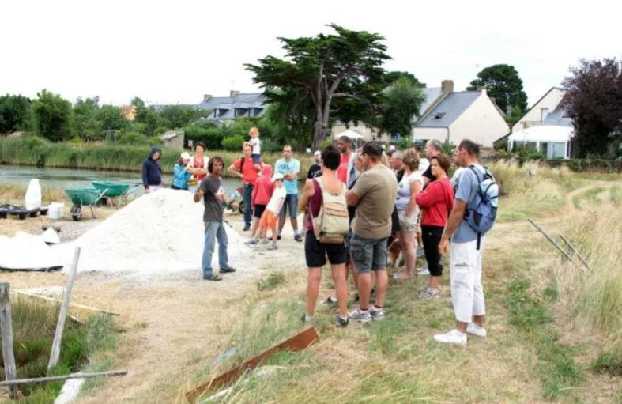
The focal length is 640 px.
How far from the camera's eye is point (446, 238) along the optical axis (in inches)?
197

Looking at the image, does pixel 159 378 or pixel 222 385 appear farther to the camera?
pixel 159 378

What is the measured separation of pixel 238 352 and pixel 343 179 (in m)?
4.12

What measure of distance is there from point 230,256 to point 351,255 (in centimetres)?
418

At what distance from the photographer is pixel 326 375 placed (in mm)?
4133

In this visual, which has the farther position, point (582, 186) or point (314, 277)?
point (582, 186)

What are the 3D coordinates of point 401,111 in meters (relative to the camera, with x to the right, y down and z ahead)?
(7.40, -7.40, 52.72)

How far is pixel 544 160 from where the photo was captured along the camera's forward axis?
28.9 metres

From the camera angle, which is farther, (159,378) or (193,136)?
(193,136)

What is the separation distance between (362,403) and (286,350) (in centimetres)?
88

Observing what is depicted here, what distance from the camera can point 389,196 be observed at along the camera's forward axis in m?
5.30

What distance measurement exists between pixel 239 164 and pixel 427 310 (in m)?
5.87

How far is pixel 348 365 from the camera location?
446 centimetres

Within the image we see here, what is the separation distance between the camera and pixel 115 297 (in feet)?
24.6

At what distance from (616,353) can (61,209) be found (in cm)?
1140

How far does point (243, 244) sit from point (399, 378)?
6.11 m

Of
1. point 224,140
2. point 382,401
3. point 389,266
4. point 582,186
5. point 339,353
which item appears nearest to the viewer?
point 382,401

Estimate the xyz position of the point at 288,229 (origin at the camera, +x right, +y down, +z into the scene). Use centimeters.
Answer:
(-44, 53, 1231)

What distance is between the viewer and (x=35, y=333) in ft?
21.8

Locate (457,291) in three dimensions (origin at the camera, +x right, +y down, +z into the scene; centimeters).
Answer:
(114, 70, 502)

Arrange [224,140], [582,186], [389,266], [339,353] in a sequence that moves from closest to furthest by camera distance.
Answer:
1. [339,353]
2. [389,266]
3. [582,186]
4. [224,140]

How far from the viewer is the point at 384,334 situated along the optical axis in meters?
5.18

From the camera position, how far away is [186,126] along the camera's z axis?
56344mm
